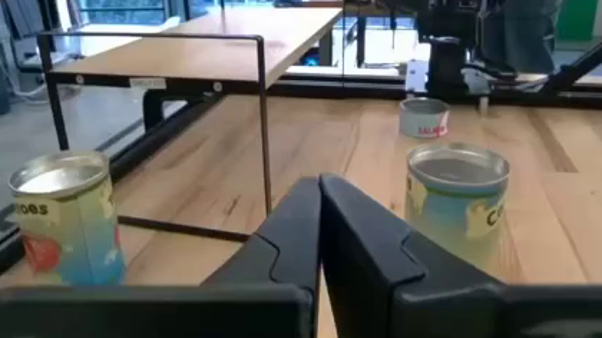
Prompt: Would lining up on the blue-and-orange can seen at (62, 182) mean heading right? True or false?
Response: False.

Prompt: how far forward along the gripper's axis is the blue-and-orange can seen at (62, 182) relative to the finger tips
Response: 19.6 cm.

